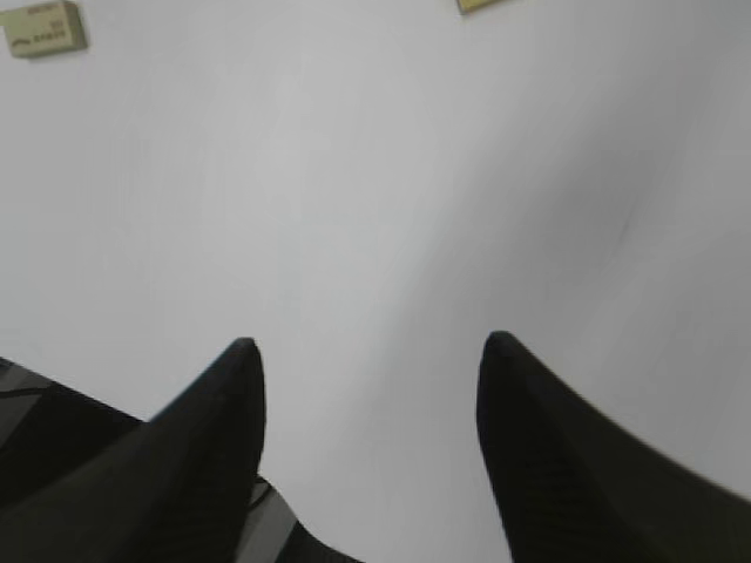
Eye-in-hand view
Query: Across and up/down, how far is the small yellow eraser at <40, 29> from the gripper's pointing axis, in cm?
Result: 14.9 centimetres left, 5.9 centimetres up
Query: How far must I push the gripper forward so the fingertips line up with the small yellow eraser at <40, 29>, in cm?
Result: 19.1 centimetres
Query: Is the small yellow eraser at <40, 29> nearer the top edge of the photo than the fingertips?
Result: yes
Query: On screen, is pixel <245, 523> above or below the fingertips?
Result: below
